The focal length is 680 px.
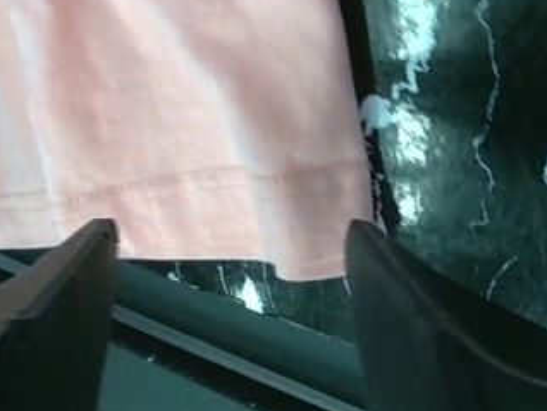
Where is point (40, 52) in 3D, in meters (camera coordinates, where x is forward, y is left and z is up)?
(0.213, 0.076, 0.050)

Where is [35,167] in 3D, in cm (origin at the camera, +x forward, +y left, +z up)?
(26.3, 9.5, 1.5)

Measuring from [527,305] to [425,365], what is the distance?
99mm

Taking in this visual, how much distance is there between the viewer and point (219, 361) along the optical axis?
0.28 m

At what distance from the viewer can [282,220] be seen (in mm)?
188

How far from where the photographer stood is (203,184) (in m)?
0.22

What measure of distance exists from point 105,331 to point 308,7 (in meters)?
0.09

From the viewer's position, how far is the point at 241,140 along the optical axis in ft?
0.62

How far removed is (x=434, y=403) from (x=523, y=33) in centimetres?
9.9

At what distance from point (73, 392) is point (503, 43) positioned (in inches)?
4.70

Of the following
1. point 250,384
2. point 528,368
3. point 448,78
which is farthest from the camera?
point 250,384

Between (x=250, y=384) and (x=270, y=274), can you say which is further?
(x=250, y=384)

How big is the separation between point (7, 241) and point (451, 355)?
0.25m

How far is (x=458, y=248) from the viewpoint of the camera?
0.18 metres

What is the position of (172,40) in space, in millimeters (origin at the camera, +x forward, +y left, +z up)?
(198, 30, 50)

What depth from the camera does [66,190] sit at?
0.23m

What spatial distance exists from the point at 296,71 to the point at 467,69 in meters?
0.04

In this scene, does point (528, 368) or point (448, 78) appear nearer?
point (528, 368)

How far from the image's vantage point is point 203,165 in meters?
0.21

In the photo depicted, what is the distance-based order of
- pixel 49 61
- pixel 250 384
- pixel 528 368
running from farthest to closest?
pixel 250 384 > pixel 49 61 > pixel 528 368

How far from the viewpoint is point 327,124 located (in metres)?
0.18

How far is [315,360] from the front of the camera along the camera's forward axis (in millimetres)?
244

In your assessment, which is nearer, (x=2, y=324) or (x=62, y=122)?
(x=2, y=324)
